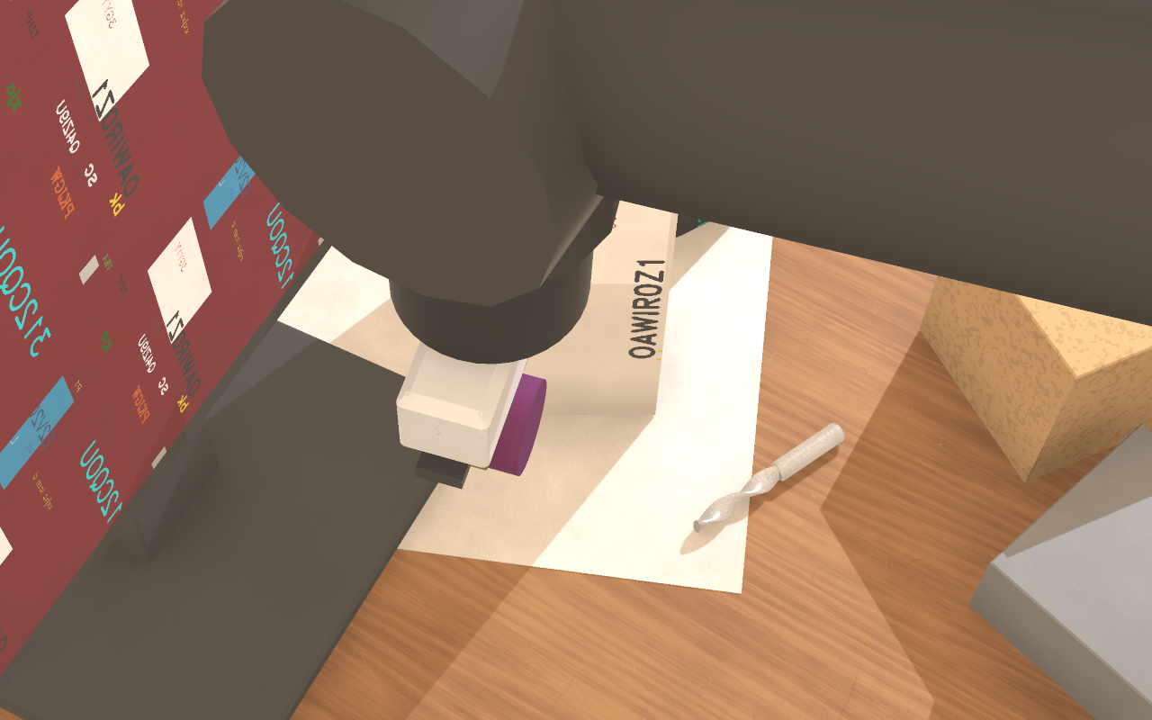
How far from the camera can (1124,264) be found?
333 millimetres

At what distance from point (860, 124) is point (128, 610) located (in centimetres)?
47.7

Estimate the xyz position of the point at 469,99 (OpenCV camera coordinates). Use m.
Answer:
(-0.024, -0.058, 0.371)

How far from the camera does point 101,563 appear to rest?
733mm

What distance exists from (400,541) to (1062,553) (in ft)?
0.95

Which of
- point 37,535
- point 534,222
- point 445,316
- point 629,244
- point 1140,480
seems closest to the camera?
point 534,222

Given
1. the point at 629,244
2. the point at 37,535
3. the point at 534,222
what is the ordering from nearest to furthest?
the point at 534,222 < the point at 37,535 < the point at 629,244

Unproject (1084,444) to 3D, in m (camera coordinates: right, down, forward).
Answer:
(0.235, 0.039, 0.769)

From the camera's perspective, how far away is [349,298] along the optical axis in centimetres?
82.8

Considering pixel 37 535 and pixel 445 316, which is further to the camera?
pixel 37 535

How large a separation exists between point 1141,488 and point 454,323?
1.208 ft

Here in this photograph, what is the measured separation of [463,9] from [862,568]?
445 mm

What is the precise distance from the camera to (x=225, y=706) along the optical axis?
698mm

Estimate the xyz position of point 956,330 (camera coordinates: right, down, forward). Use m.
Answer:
(0.180, -0.014, 0.788)

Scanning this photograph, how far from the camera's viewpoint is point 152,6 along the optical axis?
1.786ft

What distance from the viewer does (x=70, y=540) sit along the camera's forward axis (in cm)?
63.6

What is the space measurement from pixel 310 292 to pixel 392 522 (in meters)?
0.14

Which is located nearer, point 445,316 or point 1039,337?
point 445,316

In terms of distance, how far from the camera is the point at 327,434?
2.535 ft

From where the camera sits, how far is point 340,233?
1.458ft

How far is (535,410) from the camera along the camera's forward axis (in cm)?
60.7

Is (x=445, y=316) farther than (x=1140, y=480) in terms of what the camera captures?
No

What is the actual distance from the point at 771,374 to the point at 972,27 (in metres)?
0.48
